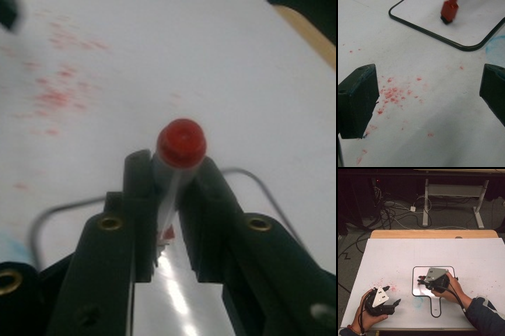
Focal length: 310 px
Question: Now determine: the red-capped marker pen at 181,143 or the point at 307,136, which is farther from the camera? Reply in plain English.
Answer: That's the point at 307,136.

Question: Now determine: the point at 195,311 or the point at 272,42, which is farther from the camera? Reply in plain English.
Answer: That's the point at 272,42.

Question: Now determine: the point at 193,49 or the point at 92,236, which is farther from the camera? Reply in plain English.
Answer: That's the point at 193,49.

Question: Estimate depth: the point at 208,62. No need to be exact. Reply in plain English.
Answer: Somewhere near 0.30 metres.

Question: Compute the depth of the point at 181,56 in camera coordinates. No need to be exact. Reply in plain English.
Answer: It's about 0.29 metres away.

